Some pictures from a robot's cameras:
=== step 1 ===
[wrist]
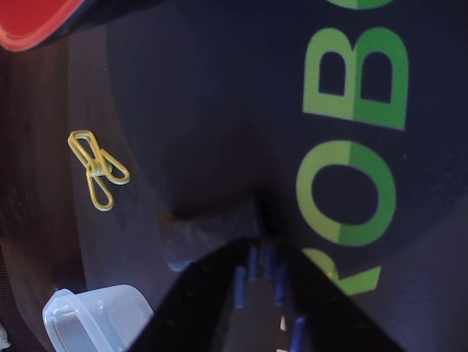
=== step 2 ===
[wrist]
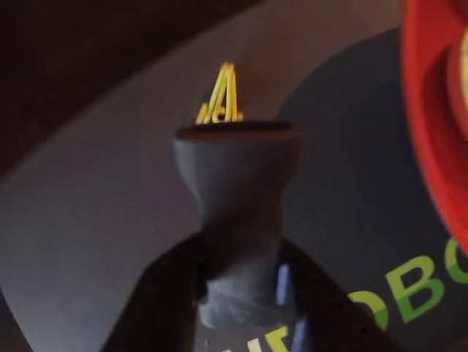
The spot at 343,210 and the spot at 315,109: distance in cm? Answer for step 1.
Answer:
4.7 centimetres
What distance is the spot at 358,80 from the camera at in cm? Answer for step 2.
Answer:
16.5 centimetres
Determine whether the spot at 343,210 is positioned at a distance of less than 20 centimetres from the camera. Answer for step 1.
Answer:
yes
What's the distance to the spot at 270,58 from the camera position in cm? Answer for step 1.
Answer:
10.9 centimetres
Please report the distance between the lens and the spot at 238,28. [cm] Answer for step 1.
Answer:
11.3 centimetres
